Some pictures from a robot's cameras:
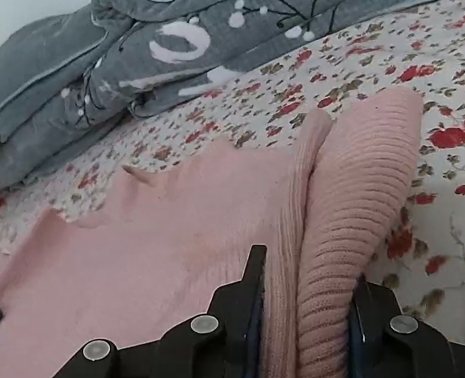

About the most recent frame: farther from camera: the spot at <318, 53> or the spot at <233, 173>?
spot at <318, 53>
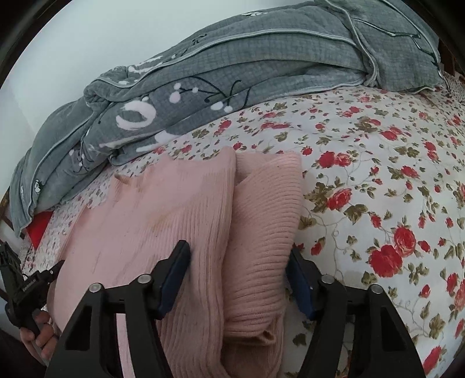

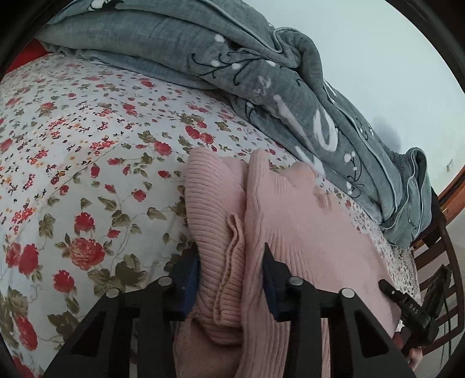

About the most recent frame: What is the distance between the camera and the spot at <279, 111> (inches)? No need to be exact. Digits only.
11
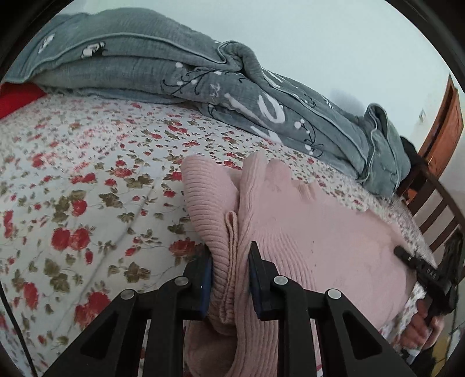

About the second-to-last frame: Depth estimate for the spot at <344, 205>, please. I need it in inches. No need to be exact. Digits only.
14
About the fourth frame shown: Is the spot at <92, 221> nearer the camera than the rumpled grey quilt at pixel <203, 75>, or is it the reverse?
spot at <92, 221>
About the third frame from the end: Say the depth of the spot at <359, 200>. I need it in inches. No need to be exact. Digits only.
4
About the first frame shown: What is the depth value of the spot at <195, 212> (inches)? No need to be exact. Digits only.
9
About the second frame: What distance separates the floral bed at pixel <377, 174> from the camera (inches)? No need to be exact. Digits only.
5
